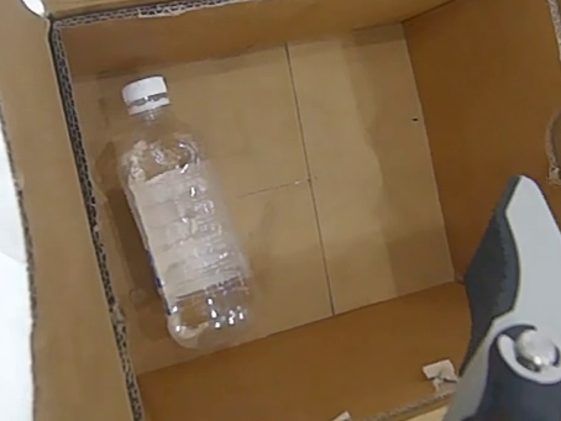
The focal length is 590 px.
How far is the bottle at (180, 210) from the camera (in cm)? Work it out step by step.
Physical size: about 6.2 cm
Edge pixels: (139, 224), (222, 198)
Apparent size = sqrt((222 - 139)^2 + (224 - 198)^2) = 87 px
Depth = focal length * physical size / apparent size = 590 * 6.2 / 87 = 42.0 cm
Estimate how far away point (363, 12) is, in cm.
41.0
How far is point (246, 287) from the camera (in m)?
0.419
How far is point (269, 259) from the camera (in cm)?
45.3
